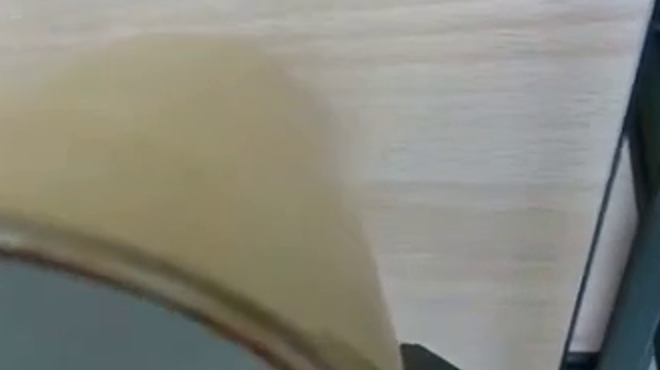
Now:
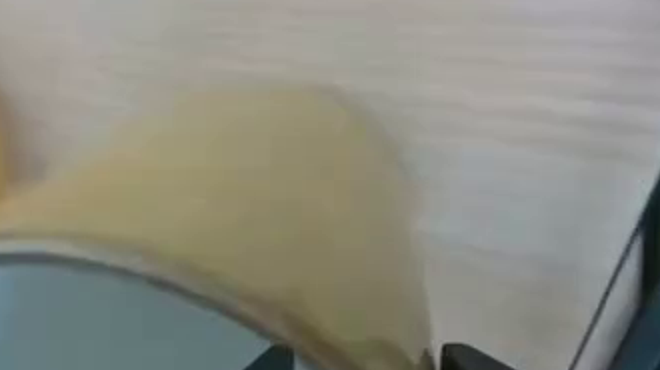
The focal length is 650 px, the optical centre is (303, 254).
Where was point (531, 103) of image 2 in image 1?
[473, 4]
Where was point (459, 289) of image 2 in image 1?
[435, 235]
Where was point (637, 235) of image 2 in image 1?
[623, 137]
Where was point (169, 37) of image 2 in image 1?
[43, 12]
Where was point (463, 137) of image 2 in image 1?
[403, 60]
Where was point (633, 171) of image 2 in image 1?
[605, 61]
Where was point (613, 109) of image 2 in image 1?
out of view
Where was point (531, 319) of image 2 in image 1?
[522, 252]
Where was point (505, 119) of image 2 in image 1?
[447, 29]
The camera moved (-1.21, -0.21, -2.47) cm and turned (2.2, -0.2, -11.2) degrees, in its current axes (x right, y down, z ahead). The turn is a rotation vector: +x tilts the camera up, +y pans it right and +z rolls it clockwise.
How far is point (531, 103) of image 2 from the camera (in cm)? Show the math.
Match in image 1: (473, 4)
Lens distortion: small
Corrected for the turn = (473, 4) rotated by (-2.2, 0.2, 11.2) degrees = (516, 69)
Parallax in y = 69 − 103 = -34 px
Pixels from centre = 69 − 254 = -185 px
Depth = (focal length × move down − pixels from centre × move ahead) / parallax = (650 × (-0.21) − (-185) × (-2.47)) / (-34) = (-136.5 − 456.95) / (-34) = -593.45 / (-34) = 17.5 cm
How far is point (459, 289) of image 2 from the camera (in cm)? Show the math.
Match in image 1: (435, 235)
Lens distortion: small
Corrected for the turn = (435, 235) rotated by (-2.2, 0.2, 11.2) degrees = (436, 286)
Parallax in x = 436 − 459 = -23 px
Pixels from centre = 436 − 303 = 133 px
Depth = (focal length × move right − pixels from centre × move ahead) / parallax = (650 × (-1.21) − 133 × (-2.47)) / (-23) = (-786.5 − (-328.51)) / (-23) = -457.99 / (-23) = 19.9 cm
